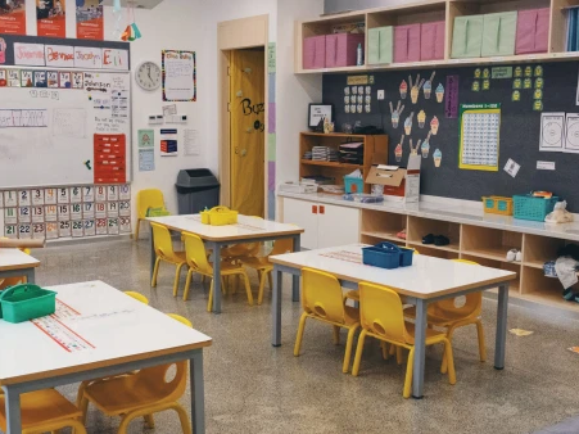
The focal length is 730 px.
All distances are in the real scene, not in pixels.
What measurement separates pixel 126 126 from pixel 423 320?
19.3 ft

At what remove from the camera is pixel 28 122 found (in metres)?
8.23

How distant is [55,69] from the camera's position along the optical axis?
8.30 m

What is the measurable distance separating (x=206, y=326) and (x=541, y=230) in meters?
2.72

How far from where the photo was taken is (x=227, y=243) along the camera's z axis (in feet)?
18.9

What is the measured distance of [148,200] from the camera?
9.18 meters

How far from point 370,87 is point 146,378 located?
17.5ft

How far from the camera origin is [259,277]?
6500 millimetres

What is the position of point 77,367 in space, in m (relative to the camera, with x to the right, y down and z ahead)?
(-0.79, 0.57, 2.72)

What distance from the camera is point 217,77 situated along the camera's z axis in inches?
366

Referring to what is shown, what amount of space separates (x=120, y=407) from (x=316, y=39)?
576 cm

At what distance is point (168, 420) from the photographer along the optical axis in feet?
12.5

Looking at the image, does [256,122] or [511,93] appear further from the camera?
[256,122]

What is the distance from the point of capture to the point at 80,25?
331 inches

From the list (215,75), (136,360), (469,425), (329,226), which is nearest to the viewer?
(136,360)

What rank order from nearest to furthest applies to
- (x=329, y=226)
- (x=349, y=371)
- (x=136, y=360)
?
(x=136, y=360)
(x=349, y=371)
(x=329, y=226)

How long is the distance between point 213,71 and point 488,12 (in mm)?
3892

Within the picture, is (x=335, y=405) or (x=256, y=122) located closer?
(x=335, y=405)

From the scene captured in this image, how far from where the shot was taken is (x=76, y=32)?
8.41 meters

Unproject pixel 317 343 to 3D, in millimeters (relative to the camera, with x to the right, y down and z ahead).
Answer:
(198, 885, 5086)

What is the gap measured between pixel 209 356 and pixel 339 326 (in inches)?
34.7

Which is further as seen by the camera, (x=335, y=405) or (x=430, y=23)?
(x=430, y=23)

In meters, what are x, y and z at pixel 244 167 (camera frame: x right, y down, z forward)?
(-0.59, -0.64, 9.47)
